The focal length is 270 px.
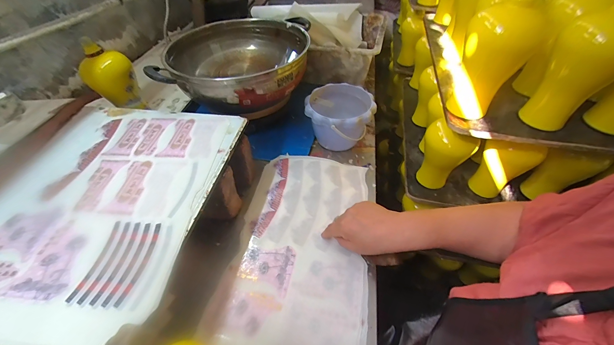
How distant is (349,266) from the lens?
46.2cm

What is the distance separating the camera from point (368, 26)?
1.02 meters

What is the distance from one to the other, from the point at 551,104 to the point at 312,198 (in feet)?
1.49

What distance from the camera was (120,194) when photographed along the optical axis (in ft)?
1.38

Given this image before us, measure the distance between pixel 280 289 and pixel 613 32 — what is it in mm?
602

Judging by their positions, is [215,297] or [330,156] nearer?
[215,297]

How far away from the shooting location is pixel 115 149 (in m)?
0.49

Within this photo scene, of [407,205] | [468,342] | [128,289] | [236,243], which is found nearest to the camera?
[468,342]

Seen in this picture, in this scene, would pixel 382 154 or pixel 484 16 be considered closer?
pixel 484 16

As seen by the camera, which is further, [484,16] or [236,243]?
[236,243]

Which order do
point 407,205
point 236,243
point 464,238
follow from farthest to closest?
1. point 407,205
2. point 236,243
3. point 464,238

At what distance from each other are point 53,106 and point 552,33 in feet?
3.27

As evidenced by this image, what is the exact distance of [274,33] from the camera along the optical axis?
29.80 inches

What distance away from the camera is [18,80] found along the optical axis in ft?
2.26

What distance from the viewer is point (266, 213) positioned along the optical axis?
545 millimetres

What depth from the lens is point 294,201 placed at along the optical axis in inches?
21.97

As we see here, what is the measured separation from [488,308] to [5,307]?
544 mm

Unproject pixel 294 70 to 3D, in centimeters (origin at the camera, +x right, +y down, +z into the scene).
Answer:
(-2.7, -22.6, 58.6)

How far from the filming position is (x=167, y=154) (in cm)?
47.9

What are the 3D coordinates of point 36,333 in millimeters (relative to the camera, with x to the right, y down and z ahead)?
(-305, 182, 299)

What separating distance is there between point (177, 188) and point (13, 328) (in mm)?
233

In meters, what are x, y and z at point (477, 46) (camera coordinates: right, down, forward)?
(0.256, -0.189, 0.399)

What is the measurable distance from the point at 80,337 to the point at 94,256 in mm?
102
